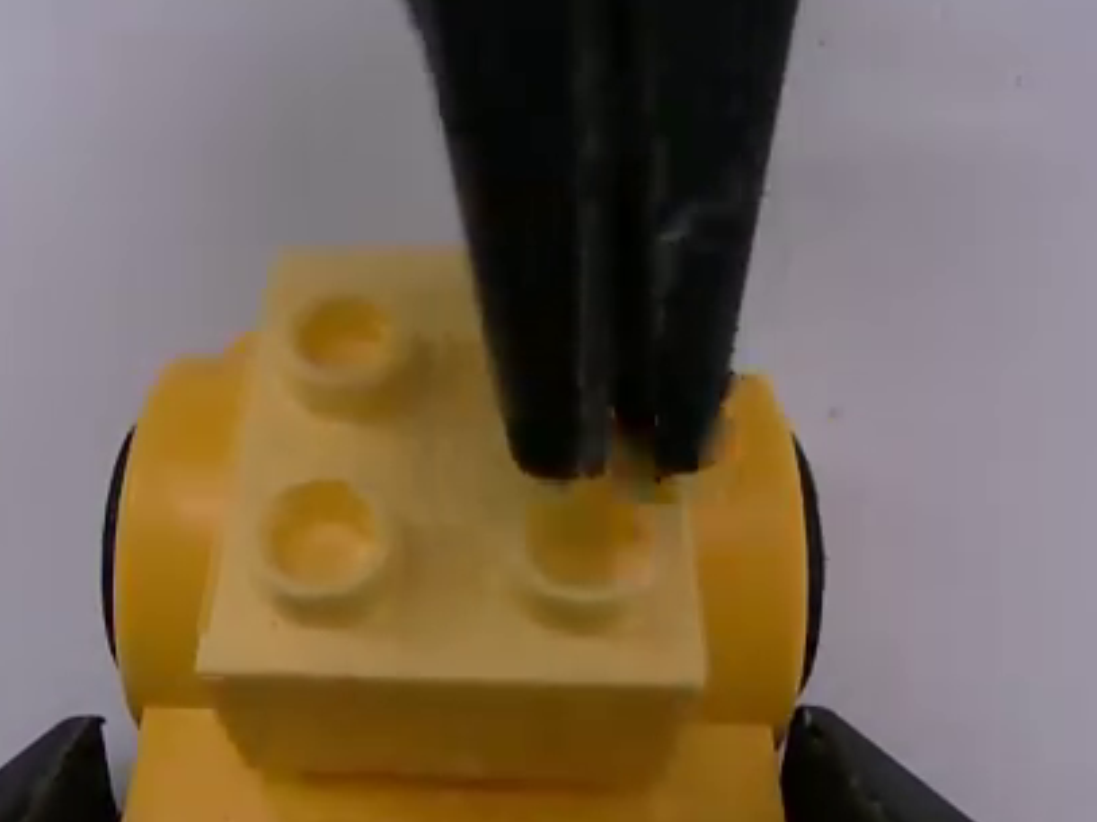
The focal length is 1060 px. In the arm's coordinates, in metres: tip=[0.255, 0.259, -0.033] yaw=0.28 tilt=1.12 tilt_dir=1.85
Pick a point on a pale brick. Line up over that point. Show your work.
Pale brick: pixel (459, 637)
Where the gripper would land: (450, 774)
Gap right in the picture ~ 0.001 m
Gap up in the picture ~ -0.001 m
Picture right, in the arm's axes = (cos(yaw), sin(yaw)) = (cos(0.28), sin(0.28)) = (0.961, 0.276)
Picture up, in the arm's axes = (-sin(yaw), cos(yaw)) = (-0.276, 0.961)
Move = gap right * picture right + gap up * picture up = 0.001 * (0.961, 0.276) + (-0.001) * (-0.276, 0.961) = (0.001, -0.001) m
Goal = tip + move = (0.255, 0.259) + (0.001, -0.001) = (0.256, 0.258) m
Distance to move = sqrt(0.001**2 + (-0.001)**2) = 0.001 m
Already lined up (within 0.02 m)? 0.001 < 0.02, so yes
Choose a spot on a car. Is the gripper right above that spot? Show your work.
Car: pixel (200, 772)
Where the gripper would land: (450, 774)
Gap right in the picture ~ -0.020 m
Gap up in the picture ~ -0.004 m
Picture right, in the arm's axes = (cos(yaw), sin(yaw)) = (cos(0.28), sin(0.28)) = (0.961, 0.276)
Picture up, in the arm's axes = (-sin(yaw), cos(yaw)) = (-0.276, 0.961)
Move = gap right * picture right + gap up * picture up = -0.020 * (0.961, 0.276) + (-0.004) * (-0.276, 0.961) = (-0.018, -0.009) m
Goal = tip + move = (0.255, 0.259) + (-0.018, -0.009) = (0.237, 0.250) m
Distance to move = sqrt((-0.018)**2 + (-0.009)**2) = 0.02012 m
Lined up (within 0.02 m)? 0.02012 >= 0.02, so no
